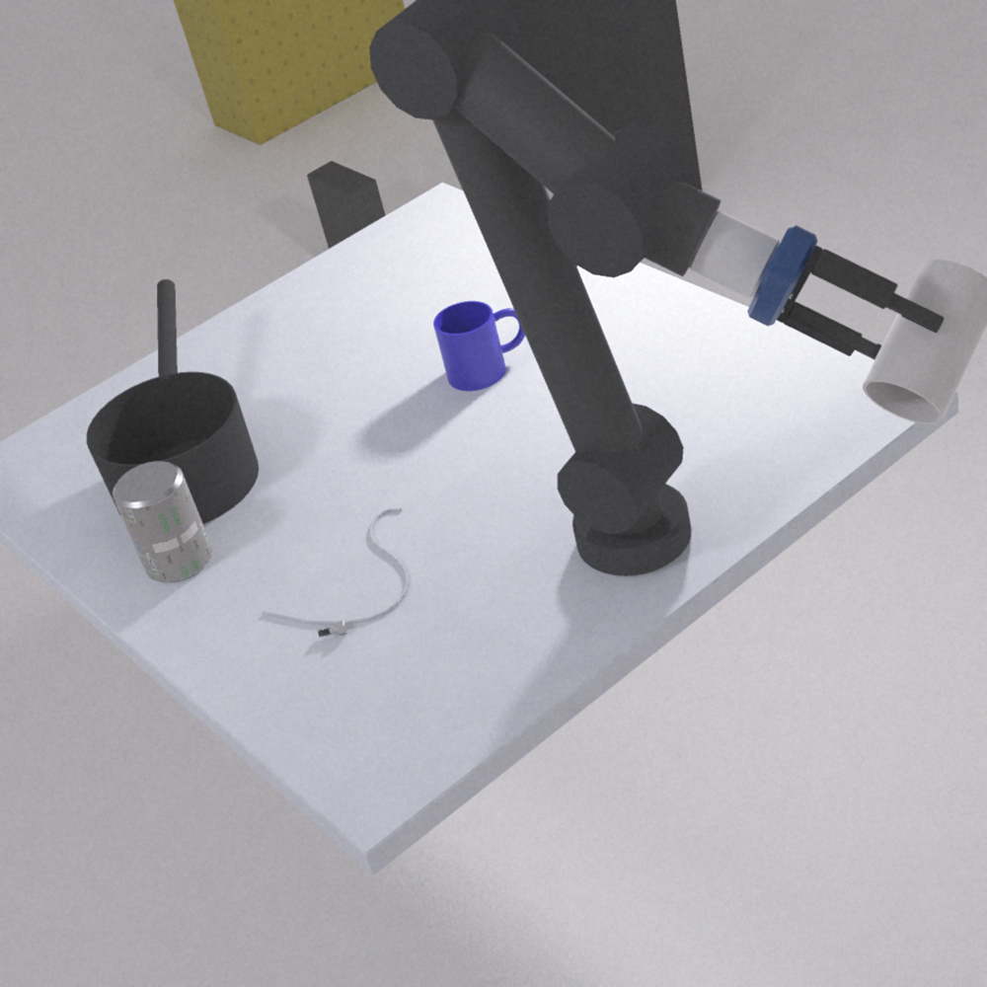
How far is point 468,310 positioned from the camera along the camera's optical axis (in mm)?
1953

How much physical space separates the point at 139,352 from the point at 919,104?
190.4 centimetres

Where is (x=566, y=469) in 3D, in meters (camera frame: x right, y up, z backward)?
(0.068, 0.023, -1.600)

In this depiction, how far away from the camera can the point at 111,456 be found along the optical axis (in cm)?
190.8

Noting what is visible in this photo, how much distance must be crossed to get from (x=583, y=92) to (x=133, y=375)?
1.98 m

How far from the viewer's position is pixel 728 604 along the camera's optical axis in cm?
281.2

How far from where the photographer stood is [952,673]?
259.6 cm

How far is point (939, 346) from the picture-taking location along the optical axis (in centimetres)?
128.9

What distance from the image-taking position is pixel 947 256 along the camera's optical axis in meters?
3.48

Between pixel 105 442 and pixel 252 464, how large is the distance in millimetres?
169

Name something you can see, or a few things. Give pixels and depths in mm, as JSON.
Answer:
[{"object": "mug", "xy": [473, 343], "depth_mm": 1905}, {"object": "pot", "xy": [178, 426], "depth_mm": 1959}]

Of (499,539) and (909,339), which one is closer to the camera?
(909,339)

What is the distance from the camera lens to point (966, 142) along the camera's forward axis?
3817 mm

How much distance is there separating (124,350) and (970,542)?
196.4 cm

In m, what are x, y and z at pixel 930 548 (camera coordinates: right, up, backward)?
(0.725, -0.091, -2.821)

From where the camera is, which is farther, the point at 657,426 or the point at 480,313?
the point at 480,313

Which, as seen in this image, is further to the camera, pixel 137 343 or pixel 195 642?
pixel 137 343

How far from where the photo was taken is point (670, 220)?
1.33 meters
